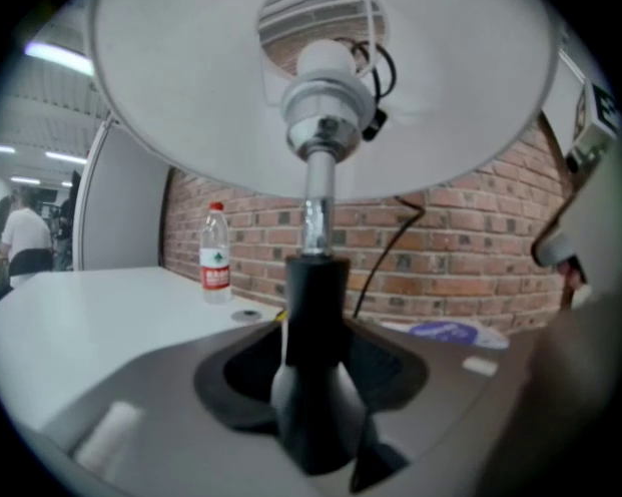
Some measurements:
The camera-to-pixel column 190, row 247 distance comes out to 0.656 m.
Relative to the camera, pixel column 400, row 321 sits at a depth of 0.351 m.
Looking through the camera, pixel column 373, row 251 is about 0.380 m away.
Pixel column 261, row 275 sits 0.495 m from the camera.
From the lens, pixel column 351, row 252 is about 0.399 m away.
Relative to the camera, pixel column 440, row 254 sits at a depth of 0.320 m.
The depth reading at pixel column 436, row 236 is 0.324 m.
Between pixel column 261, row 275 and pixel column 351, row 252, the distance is 0.302 m.
